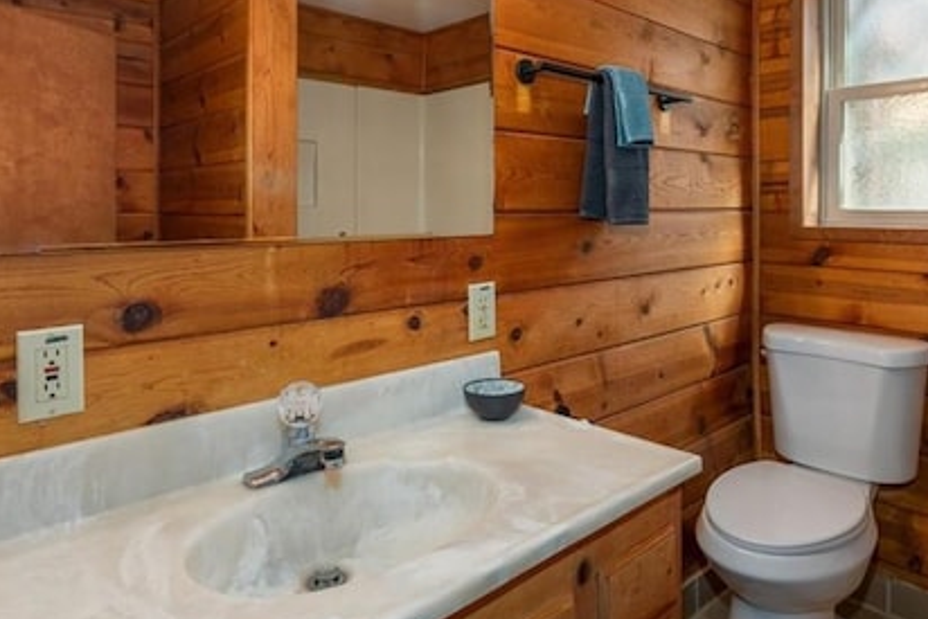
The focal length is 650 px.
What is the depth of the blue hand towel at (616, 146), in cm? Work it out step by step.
Edges: (623, 67), (614, 225)
Physical span ~ 38.5 cm
Span in the image = sqrt((623 - 614)**2 + (225 - 67)**2) = 158 px
Distance = focal length * physical span / span in the image = 650 * 38.5 / 158 = 158.4 cm
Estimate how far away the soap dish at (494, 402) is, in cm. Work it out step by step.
Edges: (462, 394), (525, 394)
Physical span ~ 12.4 cm
Span in the image = 525 - 462 = 63 px
Distance = focal length * physical span / span in the image = 650 * 12.4 / 63 = 127.9 cm
